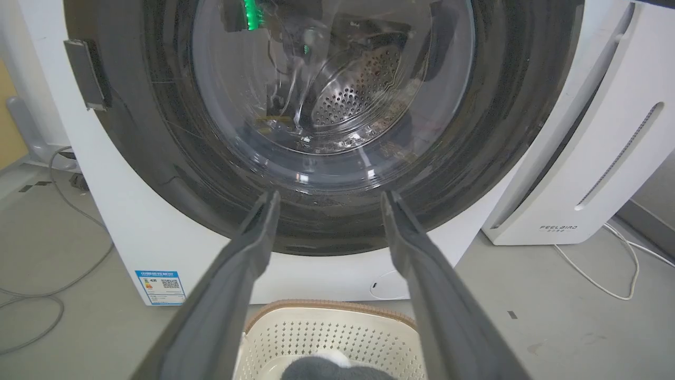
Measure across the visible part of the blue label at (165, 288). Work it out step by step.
Actual span ≈ 6.9 cm
Edge pixels: (143, 288), (183, 288)
Apparent span = 183 - 143 = 40 px
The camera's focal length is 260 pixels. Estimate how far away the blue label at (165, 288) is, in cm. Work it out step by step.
Distance from the camera = focal length * actual span / apparent span = 260 * 6.9 / 40 = 44.9 cm
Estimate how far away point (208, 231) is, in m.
0.39
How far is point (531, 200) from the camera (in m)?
0.68
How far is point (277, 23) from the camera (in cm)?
28.0
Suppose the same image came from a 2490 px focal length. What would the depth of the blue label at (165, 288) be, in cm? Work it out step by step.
Distance from the camera = focal length * actual span / apparent span = 2490 * 6.9 / 40 = 429.5 cm
